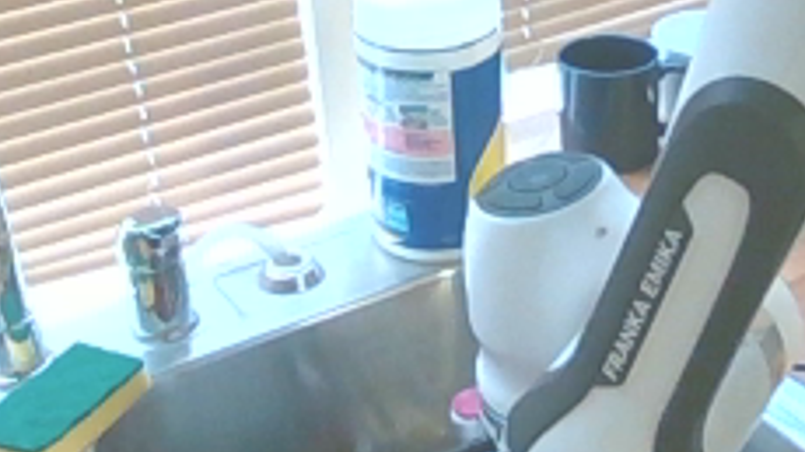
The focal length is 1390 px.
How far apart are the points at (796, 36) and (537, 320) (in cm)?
24.3
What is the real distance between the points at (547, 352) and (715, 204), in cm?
20.1
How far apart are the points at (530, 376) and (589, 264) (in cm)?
7.6
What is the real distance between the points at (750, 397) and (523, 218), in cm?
13.8
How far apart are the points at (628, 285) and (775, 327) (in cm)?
13.8
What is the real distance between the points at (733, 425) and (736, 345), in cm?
8.6
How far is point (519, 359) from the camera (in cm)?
72.5
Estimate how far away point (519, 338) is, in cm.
71.8
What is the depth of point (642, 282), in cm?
57.5
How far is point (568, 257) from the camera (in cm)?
69.8
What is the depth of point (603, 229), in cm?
69.6
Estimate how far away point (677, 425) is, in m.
0.588
